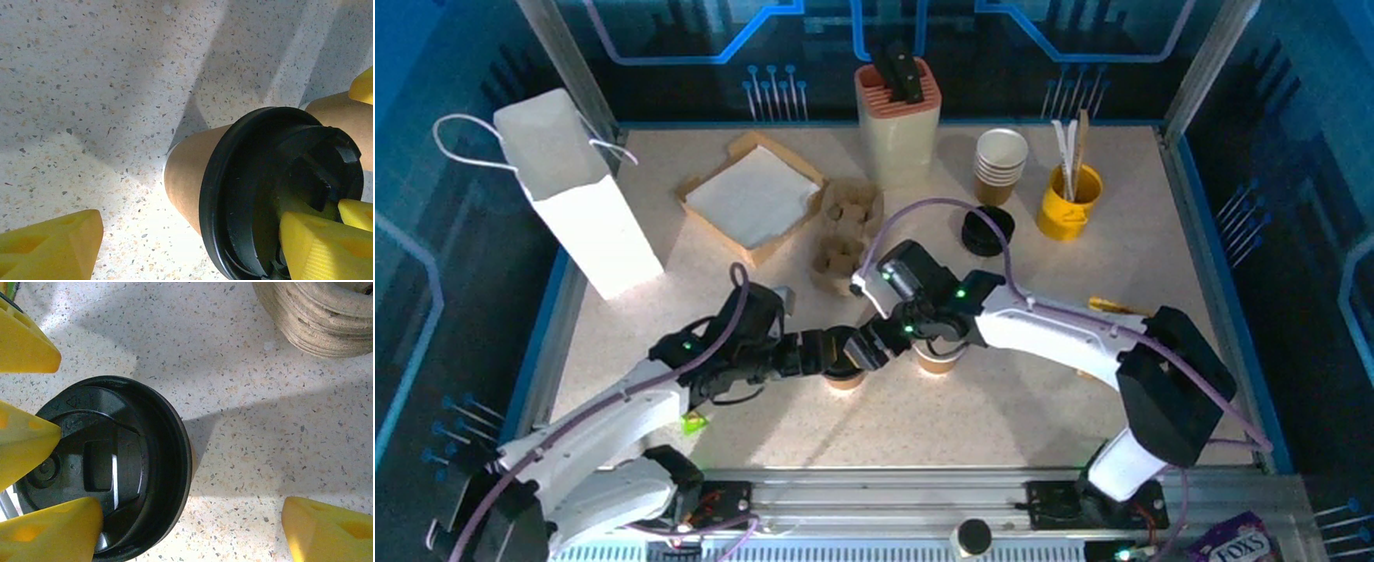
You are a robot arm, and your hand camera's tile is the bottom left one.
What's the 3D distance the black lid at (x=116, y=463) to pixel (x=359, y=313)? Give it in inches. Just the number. 4.7
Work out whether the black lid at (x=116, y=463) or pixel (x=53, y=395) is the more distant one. pixel (x=53, y=395)
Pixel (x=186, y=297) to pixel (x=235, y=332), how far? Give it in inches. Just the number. 2.4
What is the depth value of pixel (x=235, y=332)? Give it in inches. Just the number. 7.7
